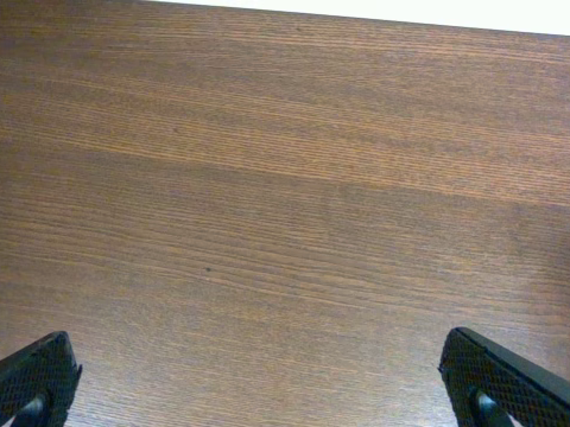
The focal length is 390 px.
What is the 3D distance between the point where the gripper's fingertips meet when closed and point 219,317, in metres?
0.250

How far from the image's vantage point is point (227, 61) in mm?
354

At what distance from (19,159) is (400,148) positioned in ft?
1.160

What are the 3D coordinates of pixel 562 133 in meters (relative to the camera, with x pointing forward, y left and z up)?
(0.339, -0.235, 0.068)

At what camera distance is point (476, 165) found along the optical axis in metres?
0.339

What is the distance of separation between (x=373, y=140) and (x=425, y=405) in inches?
8.93

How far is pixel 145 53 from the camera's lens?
14.05 inches

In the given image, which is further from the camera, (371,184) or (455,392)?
(371,184)

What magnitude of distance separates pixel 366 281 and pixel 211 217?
145 mm

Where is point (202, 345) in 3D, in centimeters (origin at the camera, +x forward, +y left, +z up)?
(33.1, 7.2, -11.5)

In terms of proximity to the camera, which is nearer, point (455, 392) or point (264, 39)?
point (455, 392)

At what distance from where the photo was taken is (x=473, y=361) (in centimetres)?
8.6

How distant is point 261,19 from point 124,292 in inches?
11.02

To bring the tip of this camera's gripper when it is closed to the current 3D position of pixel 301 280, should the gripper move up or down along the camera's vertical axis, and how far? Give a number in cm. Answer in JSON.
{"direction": "down", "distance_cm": 2.4}

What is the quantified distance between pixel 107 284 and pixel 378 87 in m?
0.300

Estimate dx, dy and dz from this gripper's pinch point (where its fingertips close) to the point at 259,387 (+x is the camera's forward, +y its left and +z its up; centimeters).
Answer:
(23.2, 1.6, -11.4)

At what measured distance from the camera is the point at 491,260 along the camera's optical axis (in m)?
0.332

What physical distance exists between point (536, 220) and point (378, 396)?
199mm

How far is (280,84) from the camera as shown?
350 millimetres

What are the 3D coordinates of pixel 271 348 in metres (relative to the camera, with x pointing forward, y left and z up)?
(0.330, 0.012, -0.115)

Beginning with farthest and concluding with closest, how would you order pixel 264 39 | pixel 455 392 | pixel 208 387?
pixel 264 39 → pixel 208 387 → pixel 455 392

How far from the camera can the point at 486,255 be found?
332 mm

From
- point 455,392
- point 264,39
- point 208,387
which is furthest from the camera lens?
point 264,39

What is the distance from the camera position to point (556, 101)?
341mm

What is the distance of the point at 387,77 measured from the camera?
34.8cm

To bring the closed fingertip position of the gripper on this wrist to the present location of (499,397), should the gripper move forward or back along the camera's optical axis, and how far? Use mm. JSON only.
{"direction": "back", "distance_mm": 18}
